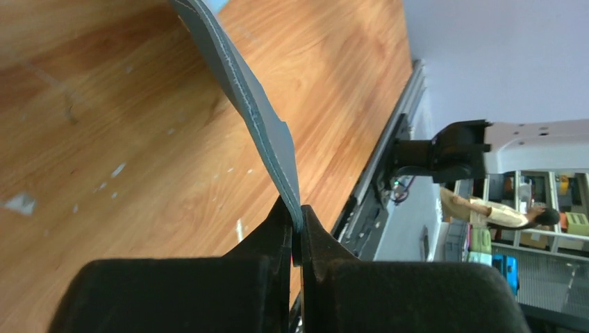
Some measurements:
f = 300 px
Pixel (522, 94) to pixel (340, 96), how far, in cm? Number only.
54

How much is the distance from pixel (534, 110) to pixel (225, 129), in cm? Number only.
74

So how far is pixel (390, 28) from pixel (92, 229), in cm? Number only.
52

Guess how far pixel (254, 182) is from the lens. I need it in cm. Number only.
25

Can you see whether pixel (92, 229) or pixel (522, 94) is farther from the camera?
pixel (522, 94)

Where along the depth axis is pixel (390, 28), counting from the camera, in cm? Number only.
51

